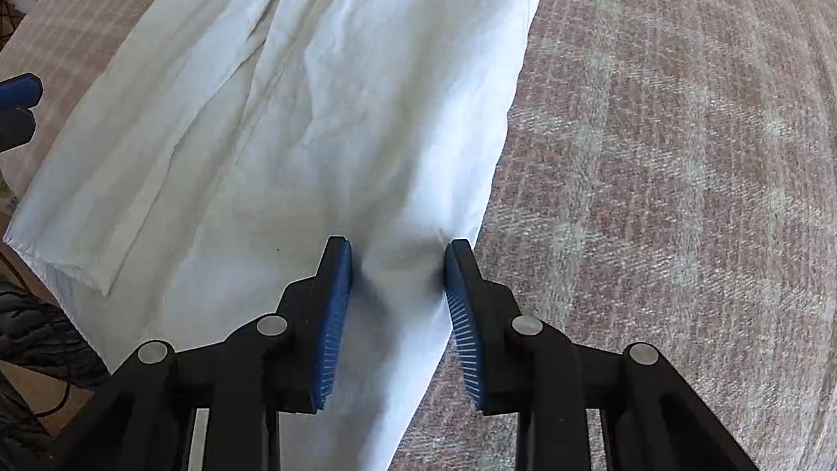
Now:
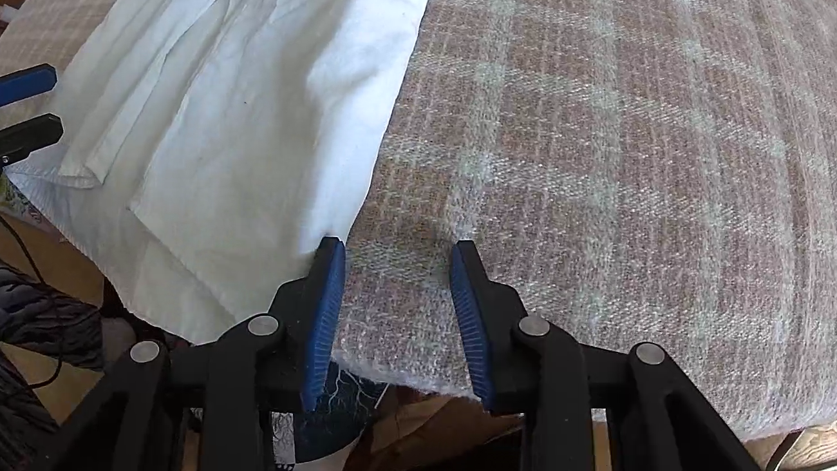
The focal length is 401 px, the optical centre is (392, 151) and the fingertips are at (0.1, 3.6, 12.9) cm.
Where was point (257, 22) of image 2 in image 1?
[289, 134]
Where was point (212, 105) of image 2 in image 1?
[236, 248]
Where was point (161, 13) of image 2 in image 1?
[170, 82]
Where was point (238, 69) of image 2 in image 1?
[265, 204]
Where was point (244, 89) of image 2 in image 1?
[271, 238]
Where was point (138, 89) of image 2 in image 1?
[144, 186]
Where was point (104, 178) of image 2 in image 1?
[110, 287]
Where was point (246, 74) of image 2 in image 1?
[277, 217]
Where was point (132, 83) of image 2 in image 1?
[136, 174]
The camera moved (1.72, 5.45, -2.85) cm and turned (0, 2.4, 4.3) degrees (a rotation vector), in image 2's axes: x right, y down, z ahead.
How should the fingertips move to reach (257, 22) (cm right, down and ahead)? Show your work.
Match in image 1: (289, 134)
Lens distortion: too large to triangulate
Estimated depth ≈ 16.4 cm
Right of the camera ≈ -6.0 cm
Down from the camera ≈ -5.7 cm
From the fingertips = (right, down, depth) - fingertips = (-6.0, -5.7, 16.4) - (0.1, 3.6, 12.9) = (-6.1, -9.3, 3.5) cm
Would the fingertips close on that exact spot? no
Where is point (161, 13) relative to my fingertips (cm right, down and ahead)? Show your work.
Match in image 1: (170, 82)
Lens distortion: too large to triangulate
Estimated depth ≈ 18.9 cm
Right of the camera ≈ -13.0 cm
Down from the camera ≈ -7.8 cm
From the fingertips = (right, down, depth) - fingertips = (-13.0, -7.8, 18.9) - (0.1, 3.6, 12.9) = (-13.1, -11.4, 6.0) cm
Would the fingertips close on that exact spot? no
